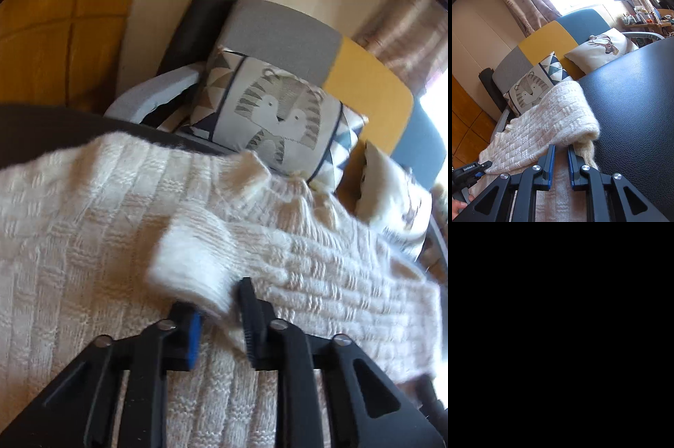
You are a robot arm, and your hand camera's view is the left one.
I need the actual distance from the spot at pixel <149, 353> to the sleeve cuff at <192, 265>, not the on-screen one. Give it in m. Approximately 0.057 m
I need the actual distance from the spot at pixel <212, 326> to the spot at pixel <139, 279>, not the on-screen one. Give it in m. Approximately 0.050 m
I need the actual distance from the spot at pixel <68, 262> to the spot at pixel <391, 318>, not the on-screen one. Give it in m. Approximately 0.264 m
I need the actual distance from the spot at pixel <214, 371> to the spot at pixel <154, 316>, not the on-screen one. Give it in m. Approximately 0.046 m
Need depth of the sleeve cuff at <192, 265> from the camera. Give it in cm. Approximately 11.1 cm
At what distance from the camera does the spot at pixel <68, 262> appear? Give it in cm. Approximately 10.2 cm
